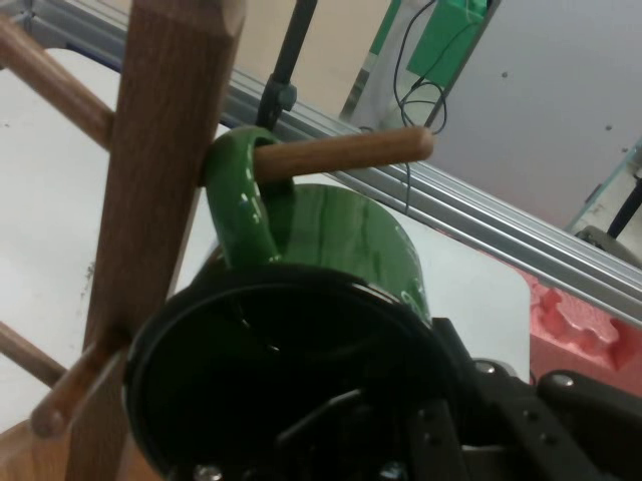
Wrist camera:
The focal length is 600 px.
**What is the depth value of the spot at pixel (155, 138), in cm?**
14.4 centimeters from the camera.

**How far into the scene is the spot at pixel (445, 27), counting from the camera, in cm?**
Its depth is about 241.7 centimeters.

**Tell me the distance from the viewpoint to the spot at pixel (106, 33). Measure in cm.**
It's about 84.0 centimeters away.

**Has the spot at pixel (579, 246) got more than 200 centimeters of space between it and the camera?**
nope

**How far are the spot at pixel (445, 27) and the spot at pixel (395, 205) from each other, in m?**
I get 1.776 meters.

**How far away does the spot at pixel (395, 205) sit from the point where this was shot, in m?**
It's 0.875 meters away.

